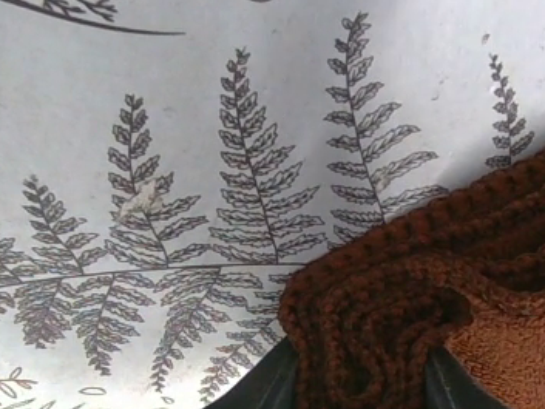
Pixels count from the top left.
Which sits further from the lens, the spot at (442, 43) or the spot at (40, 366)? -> The spot at (40, 366) is deeper.
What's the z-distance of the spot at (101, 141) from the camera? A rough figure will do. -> I'd estimate 11 cm.
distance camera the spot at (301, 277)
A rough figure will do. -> Approximately 13 cm.
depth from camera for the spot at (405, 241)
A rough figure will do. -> It's about 13 cm away.
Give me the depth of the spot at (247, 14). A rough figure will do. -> Depth: 10 cm.
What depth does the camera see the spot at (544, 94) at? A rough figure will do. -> I'd estimate 13 cm.
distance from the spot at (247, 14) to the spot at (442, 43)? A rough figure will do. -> Estimated: 3 cm.
